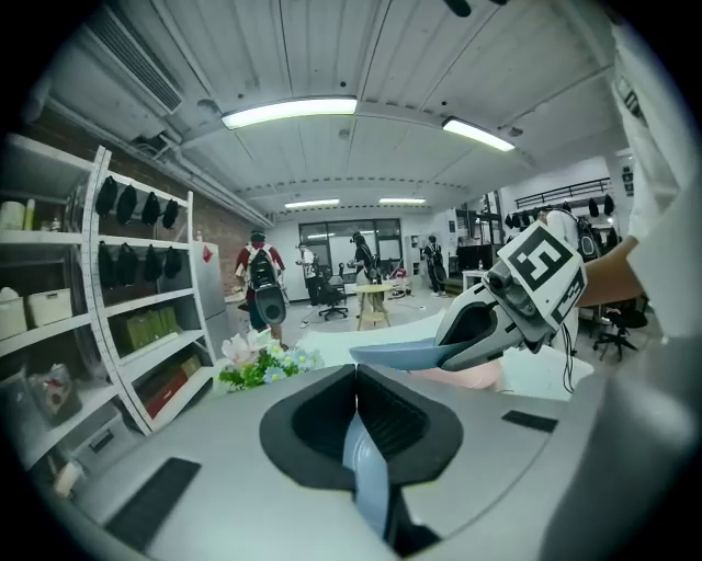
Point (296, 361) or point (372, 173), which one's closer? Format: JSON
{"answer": "point (296, 361)"}
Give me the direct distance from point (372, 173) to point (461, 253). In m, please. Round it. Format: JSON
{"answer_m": 2.5}
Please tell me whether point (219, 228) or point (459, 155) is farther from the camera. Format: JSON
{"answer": "point (219, 228)"}
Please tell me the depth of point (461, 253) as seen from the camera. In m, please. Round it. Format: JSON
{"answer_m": 3.0}
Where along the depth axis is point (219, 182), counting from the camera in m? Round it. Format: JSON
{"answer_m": 2.4}
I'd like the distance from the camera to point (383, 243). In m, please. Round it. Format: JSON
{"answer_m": 5.2}
